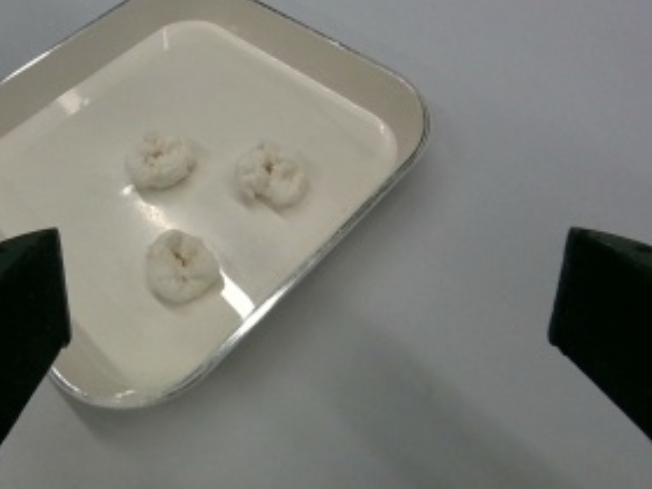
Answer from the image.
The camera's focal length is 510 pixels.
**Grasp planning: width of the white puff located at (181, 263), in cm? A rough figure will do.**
Approx. 2 cm.

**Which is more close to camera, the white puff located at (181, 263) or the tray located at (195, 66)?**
The white puff.

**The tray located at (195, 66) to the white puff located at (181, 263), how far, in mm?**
Approx. 102 mm.

